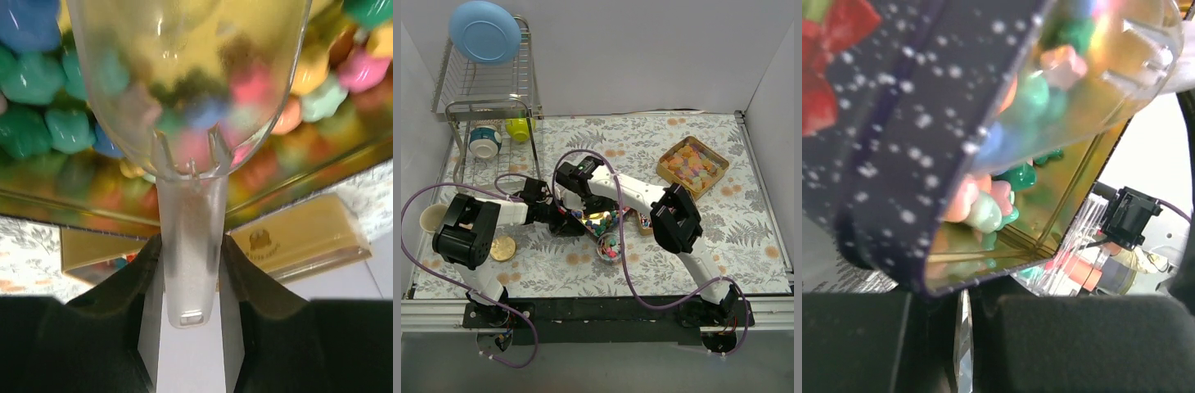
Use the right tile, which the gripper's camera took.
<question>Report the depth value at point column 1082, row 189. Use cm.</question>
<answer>The z-distance from the camera to point column 1082, row 189 is 18.3 cm.</answer>
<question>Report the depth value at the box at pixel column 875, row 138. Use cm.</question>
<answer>The z-distance from the camera to the box at pixel column 875, row 138 is 4.5 cm.</answer>
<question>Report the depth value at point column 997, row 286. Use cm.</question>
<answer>The z-distance from the camera to point column 997, row 286 is 8.4 cm.</answer>
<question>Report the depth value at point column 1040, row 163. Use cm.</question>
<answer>The z-distance from the camera to point column 1040, row 163 is 18.9 cm.</answer>
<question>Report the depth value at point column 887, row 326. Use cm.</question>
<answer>The z-distance from the camera to point column 887, row 326 is 3.1 cm.</answer>
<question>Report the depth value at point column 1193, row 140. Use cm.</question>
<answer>The z-distance from the camera to point column 1193, row 140 is 14.3 cm.</answer>
